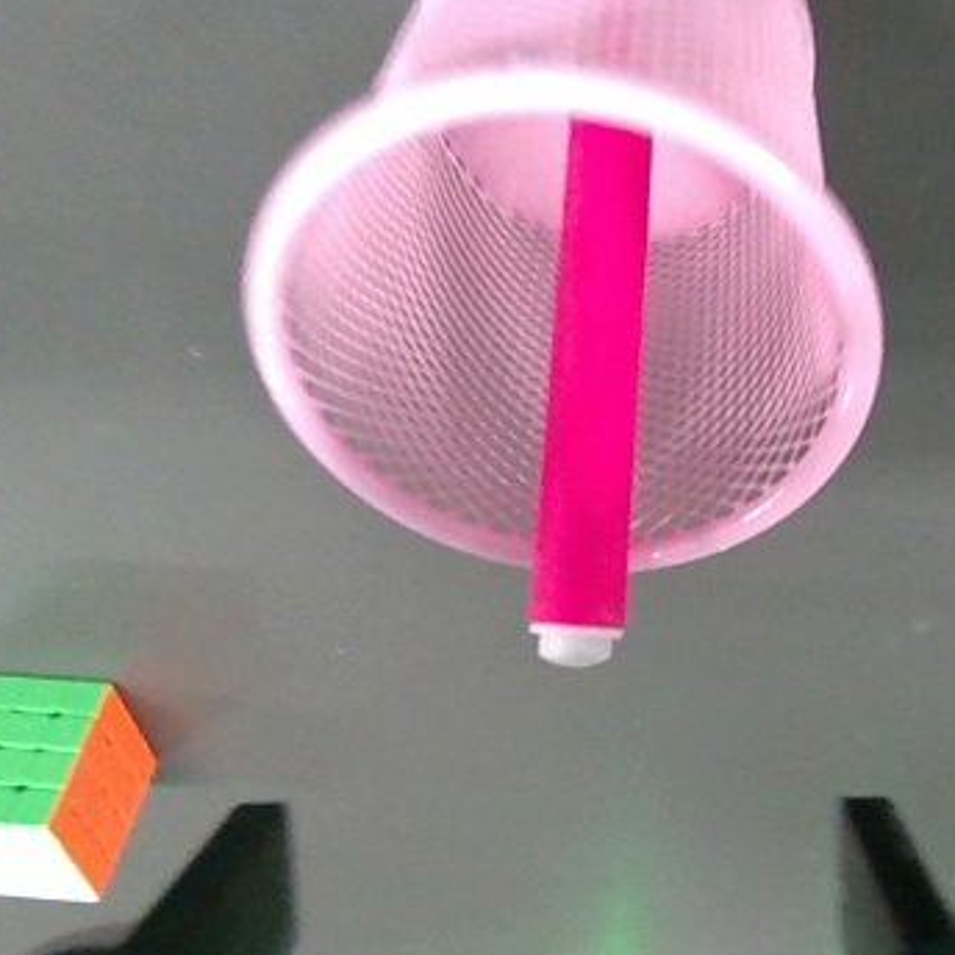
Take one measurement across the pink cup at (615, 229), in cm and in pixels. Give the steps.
True size ≈ 11.9 cm
Edge pixels: (373, 506), (807, 12)
Apparent size = √((807 - 373)² + (506 - 12)²) = 658 px
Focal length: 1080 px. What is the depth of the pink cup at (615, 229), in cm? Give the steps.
Distance = focal length × true size / apparent size = 1080 × 11.9 / 658 = 19.5 cm
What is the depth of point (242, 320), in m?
0.275
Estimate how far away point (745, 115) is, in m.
0.131
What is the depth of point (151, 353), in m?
0.286
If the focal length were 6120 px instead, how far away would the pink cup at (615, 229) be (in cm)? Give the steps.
Distance = focal length × true size / apparent size = 6120 × 11.9 / 658 = 110.7 cm
